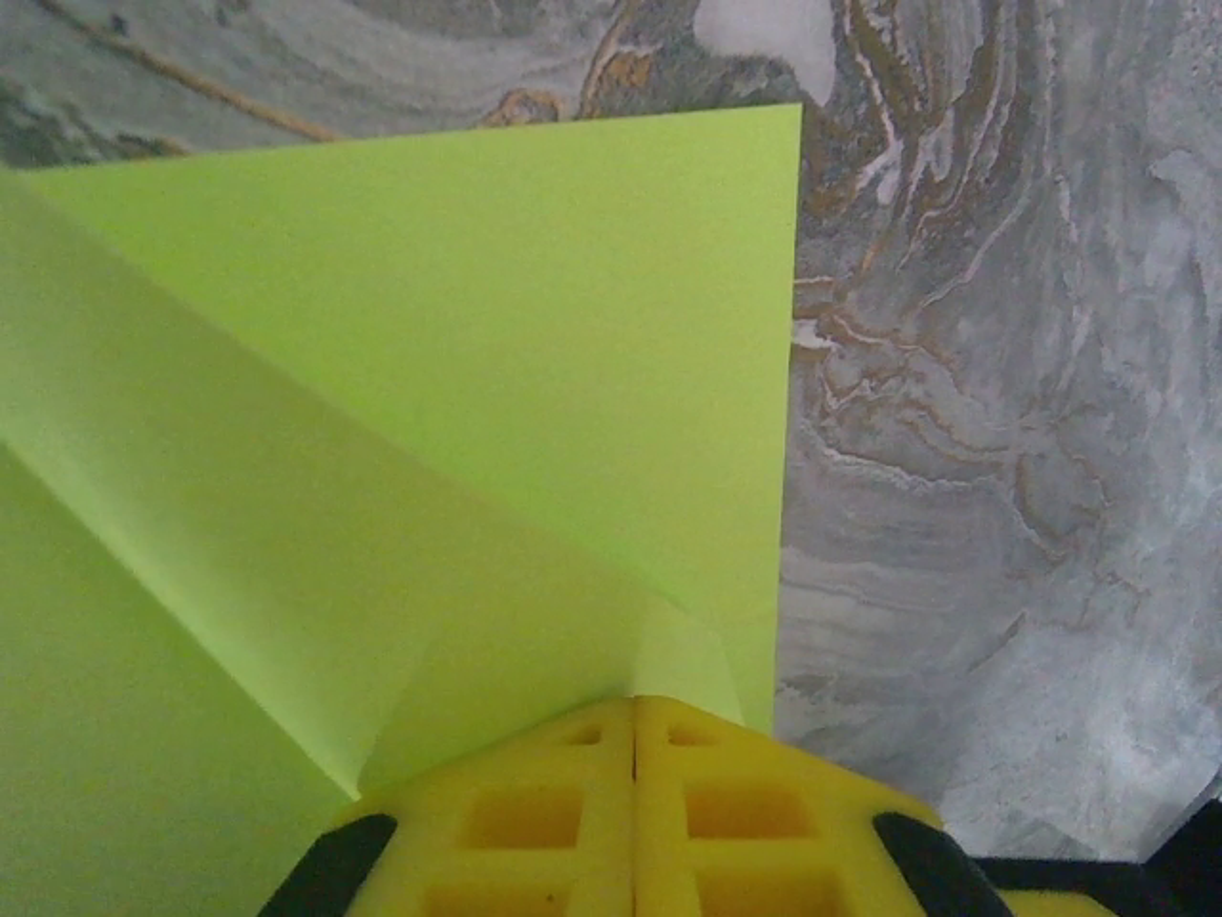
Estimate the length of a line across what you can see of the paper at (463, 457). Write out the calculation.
True span ≈ 7.5 cm
Endpoints: (50, 492), (782, 431)
Span in the image = sqrt((782 - 50)^2 + (492 - 431)^2) = 735 px
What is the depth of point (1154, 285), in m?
0.162
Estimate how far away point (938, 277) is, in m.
0.109
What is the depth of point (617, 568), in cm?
8.5
